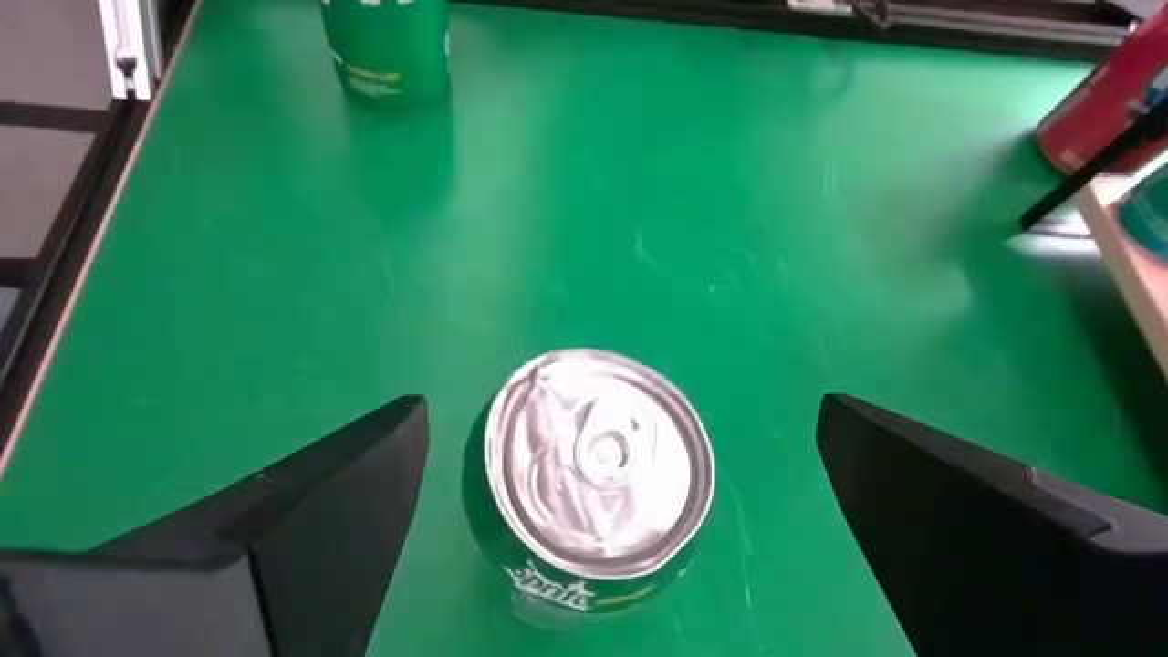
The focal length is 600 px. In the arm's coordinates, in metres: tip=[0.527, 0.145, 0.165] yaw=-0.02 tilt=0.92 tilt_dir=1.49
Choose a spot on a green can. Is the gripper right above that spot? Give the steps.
Green can: pixel (601, 462)
Going straight down, the gripper lands at: (616, 472)
Gap right in the image ≈ -0.004 m
Gap up in the image ≈ 0.003 m
Image right, in the arm's axes = (cos(yaw), sin(yaw)) = (cos(-0.02), sin(-0.02)) = (1.000, -0.020)
Image up, in the arm's axes = (-sin(yaw), cos(yaw)) = (0.020, 1.000)
Move = gap right * image right + gap up * image up = -0.004 * (1.000, -0.020) + 0.003 * (0.020, 1.000) = (-0.004, 0.003) m
Goal = tip + move = (0.527, 0.145) + (-0.004, 0.003) = (0.523, 0.148) m
Distance to move = sqrt((-0.004)^2 + 0.003^2) = 0.005 m
Lined up (within 0.02 m)? 0.005 < 0.02, so yes
